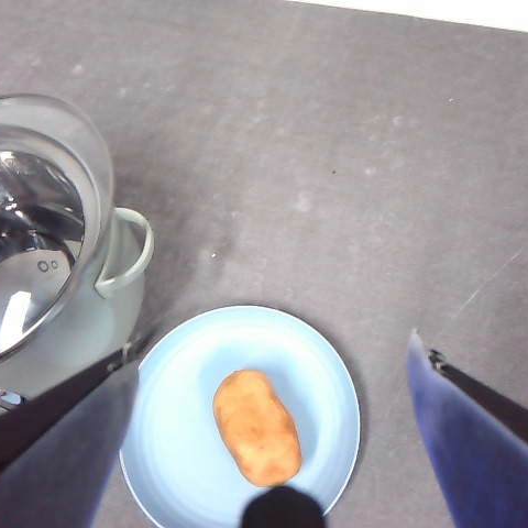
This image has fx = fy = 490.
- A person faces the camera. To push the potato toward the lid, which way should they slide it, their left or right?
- right
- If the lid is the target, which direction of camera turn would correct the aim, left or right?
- left
